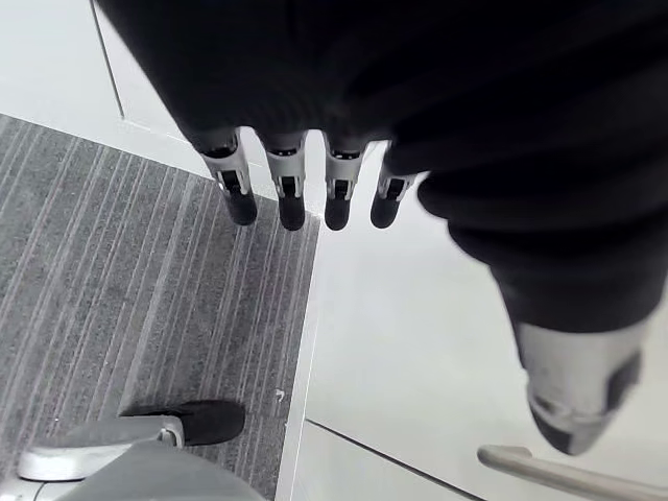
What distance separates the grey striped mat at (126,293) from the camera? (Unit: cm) Looks like 56 centimetres.
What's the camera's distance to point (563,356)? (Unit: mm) Somewhere near 85 millimetres.
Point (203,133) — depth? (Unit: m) It's roughly 0.08 metres from the lens.
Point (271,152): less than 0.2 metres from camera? yes
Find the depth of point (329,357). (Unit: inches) Somewhere near 21 inches.
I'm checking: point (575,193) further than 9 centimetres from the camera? no
